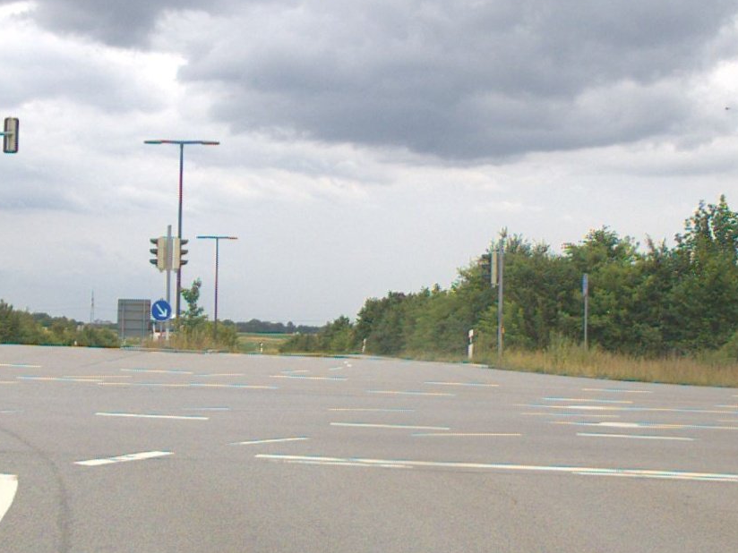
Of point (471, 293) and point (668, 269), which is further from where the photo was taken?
point (471, 293)

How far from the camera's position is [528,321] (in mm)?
49081

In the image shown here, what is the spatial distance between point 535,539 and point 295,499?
2.13m

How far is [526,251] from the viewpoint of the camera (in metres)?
60.9

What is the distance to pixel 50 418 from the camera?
1699 centimetres

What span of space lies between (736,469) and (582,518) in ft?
14.0

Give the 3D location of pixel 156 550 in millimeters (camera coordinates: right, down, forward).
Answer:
(-1296, 1595, 8716)

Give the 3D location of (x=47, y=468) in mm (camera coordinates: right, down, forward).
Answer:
(-2752, 1569, 12250)

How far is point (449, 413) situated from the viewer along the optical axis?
1993cm

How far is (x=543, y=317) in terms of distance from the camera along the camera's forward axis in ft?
159

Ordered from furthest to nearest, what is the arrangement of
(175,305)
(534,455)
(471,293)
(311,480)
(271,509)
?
(471,293)
(175,305)
(534,455)
(311,480)
(271,509)

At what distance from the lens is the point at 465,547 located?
938cm

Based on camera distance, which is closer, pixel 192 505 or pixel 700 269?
pixel 192 505

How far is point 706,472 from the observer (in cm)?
1407

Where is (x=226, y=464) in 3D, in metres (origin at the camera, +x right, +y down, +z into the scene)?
(-1.31, 1.65, 13.21)

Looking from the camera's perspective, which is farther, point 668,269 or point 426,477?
point 668,269

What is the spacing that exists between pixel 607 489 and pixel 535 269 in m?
37.4

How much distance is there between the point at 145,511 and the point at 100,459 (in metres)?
3.08

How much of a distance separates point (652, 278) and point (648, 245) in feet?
6.28

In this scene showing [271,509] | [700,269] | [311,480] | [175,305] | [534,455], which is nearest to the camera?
[271,509]

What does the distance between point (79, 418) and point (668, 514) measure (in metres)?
8.35

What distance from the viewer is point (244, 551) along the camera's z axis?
29.2 ft

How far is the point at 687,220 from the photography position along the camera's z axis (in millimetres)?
48138
